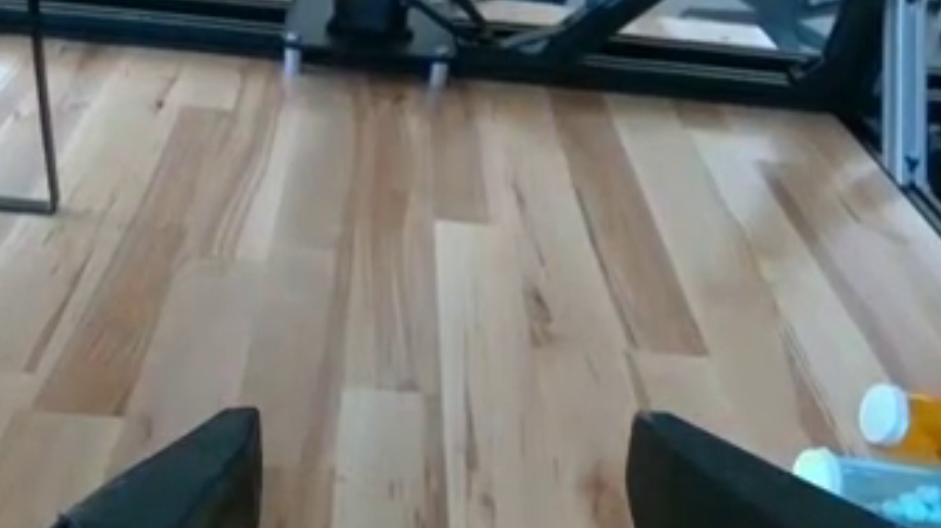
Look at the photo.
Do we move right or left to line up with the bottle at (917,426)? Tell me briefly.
Hmm, right.

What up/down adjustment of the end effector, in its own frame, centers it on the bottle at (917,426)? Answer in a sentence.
It's 5.0 inches down in the gripper's frame.

